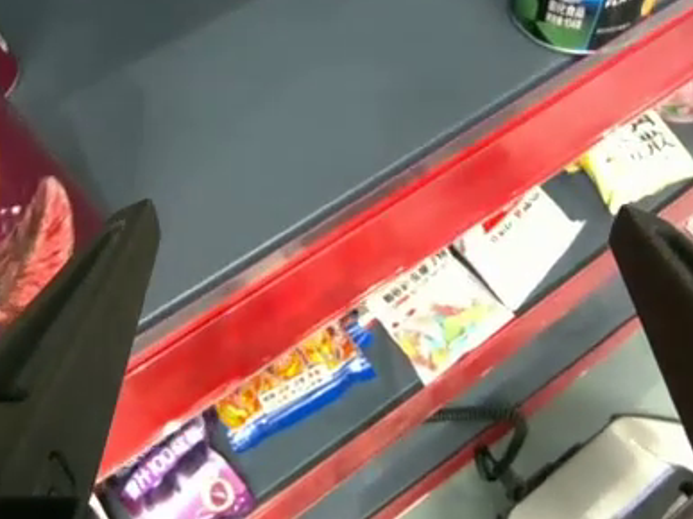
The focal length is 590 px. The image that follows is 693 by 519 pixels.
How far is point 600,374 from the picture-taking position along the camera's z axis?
104.2 centimetres

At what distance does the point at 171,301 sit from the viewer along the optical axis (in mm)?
224

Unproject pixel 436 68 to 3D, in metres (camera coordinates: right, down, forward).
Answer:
(0.042, -0.089, 0.268)

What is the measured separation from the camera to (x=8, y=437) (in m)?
0.070

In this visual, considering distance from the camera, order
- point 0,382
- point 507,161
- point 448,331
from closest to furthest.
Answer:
1. point 0,382
2. point 507,161
3. point 448,331

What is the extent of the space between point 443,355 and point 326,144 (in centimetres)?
39.8

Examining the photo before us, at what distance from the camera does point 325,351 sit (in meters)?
0.590

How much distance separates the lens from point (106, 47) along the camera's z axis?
300mm

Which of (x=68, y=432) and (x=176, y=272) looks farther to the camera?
(x=176, y=272)

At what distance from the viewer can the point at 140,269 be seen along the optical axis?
11.4cm

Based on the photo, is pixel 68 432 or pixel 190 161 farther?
pixel 190 161

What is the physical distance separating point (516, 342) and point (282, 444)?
272mm

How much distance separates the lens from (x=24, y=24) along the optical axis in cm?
31.7

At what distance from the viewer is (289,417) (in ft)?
1.880

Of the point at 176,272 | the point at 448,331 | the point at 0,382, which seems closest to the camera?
the point at 0,382

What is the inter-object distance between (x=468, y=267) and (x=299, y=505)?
303 millimetres

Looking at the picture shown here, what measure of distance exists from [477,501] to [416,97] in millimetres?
854

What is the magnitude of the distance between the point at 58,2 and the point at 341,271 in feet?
0.761

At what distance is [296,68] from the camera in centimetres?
27.8

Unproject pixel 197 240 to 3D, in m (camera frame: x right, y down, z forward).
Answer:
(-0.060, -0.008, 0.236)

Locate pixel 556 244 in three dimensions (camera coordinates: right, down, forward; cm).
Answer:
(23.5, -1.7, 65.0)

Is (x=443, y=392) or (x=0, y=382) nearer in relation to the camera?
(x=0, y=382)

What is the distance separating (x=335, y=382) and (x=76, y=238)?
1.341 feet
